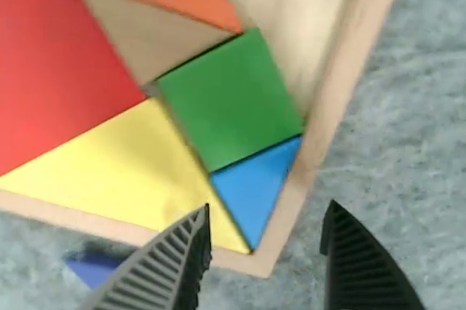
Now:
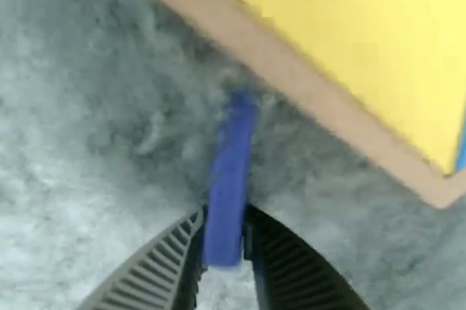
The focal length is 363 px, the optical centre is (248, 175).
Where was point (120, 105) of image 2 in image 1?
[25, 252]
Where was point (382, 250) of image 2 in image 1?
[267, 309]
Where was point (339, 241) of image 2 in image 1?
[225, 309]
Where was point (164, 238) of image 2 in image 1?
on the gripper
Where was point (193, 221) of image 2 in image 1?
on the gripper
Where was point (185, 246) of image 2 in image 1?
on the gripper
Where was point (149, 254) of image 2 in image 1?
on the gripper
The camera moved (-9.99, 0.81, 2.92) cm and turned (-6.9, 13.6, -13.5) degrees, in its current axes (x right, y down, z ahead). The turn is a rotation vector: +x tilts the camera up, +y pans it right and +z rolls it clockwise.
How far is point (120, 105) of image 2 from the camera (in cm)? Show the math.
In image 1: (25, 252)
Lens distortion: small
Without the rotation = (25, 252) rotated by (6.9, -13.6, 13.5) degrees = (-123, 143)
Parallax in x = -123 - 120 = -243 px
Pixels from centre = -123 - 248 = -371 px
Depth = (focal length * move right - pixels from centre * move ahead) / parallax = (363 * (-9.99) - (-371) * 2.92) / (-243) = (-3626.37 - (-1083.32)) / (-243) = -2543.05 / (-243) = 10.5 cm
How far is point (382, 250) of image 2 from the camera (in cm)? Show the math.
In image 1: (267, 309)
Lens distortion: small
Without the rotation = (267, 309) rotated by (6.9, -13.6, 13.5) degrees = (155, 255)
Parallax in x = 155 - 382 = -227 px
Pixels from centre = 155 - 248 = -93 px
Depth = (focal length * move right - pixels from centre * move ahead) / parallax = (363 * (-9.99) - (-93) * 2.92) / (-227) = (-3626.37 - (-271.56)) / (-227) = -3354.81 / (-227) = 14.8 cm
